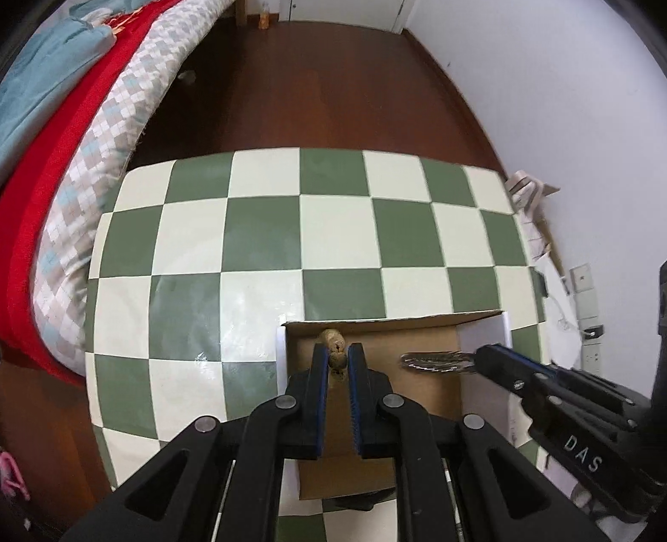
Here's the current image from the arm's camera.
> Find the depth of the spot at (542,244).
1) 15.7 cm
2) 65.0 cm
3) 31.9 cm
2
> is the spot at (459,104) closer than 200 cm to the camera
1) No
2) Yes
2
> how far the spot at (556,337) from the spot at (298,199)
1) 71.0 cm
2) 34.7 cm
1
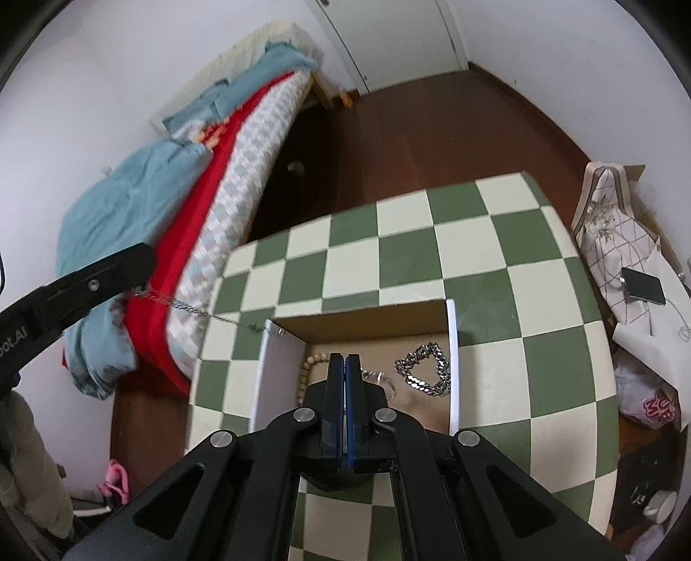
> Find the depth of the spot at (540,196).
1) 56.7 cm
2) 26.6 cm
3) 12.5 cm
2
> is the spot at (413,330) closer than 40 cm to the camera
1) Yes
2) No
1
> how far the spot at (400,160) from the spot at (389,350)
1) 76.2 cm
2) 108.0 cm
2
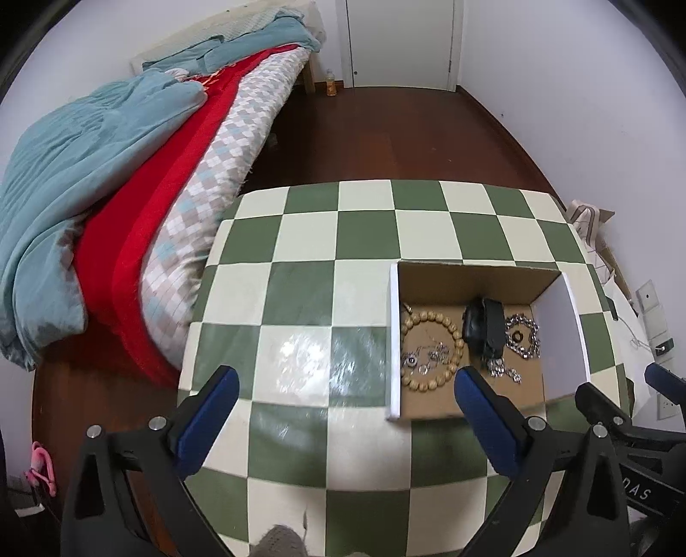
> Find the depth of the spot at (482,131).
1) 124.6 cm
2) 237.9 cm
1
> is the spot at (534,414) closer than 40 cm to the camera
1) No
2) Yes
2
> how far the spot at (254,472) from the spot at (534,414)
1) 55.0 cm
2) 28.2 cm
2
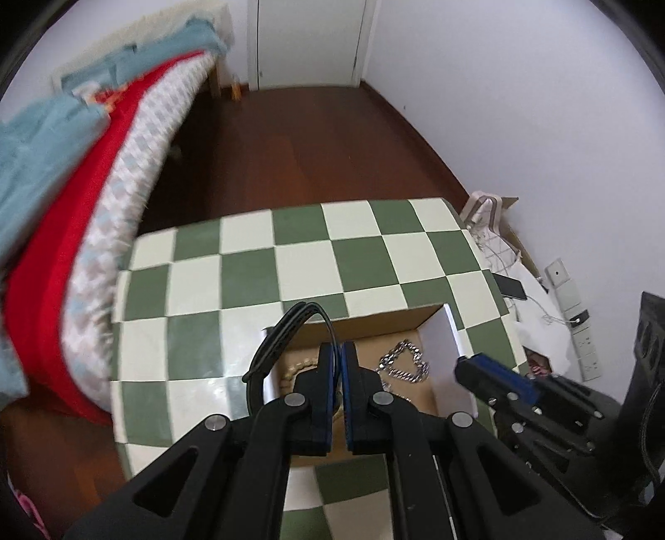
> Find the depth of the spot at (490,246).
1) 72.0 cm
2) 41.7 cm
3) 24.2 cm
4) 14.0 cm
1
> is the spot at (229,171) closer than 200 cm to the camera
1) No
2) Yes
2
> how far the spot at (400,99) from the spot at (300,477)
1) 303.6 cm
2) 184.1 cm
2
